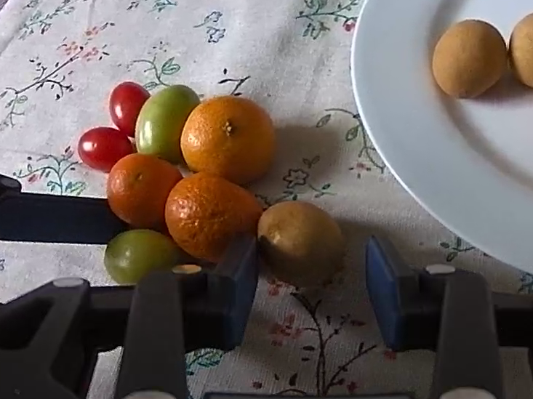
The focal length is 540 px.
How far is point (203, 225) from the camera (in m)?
0.170
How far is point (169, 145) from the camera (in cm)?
20.5
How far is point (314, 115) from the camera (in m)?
0.218
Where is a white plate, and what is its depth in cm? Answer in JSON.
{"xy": [461, 183], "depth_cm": 16.8}
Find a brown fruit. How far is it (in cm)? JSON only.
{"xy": [302, 239], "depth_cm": 13.9}
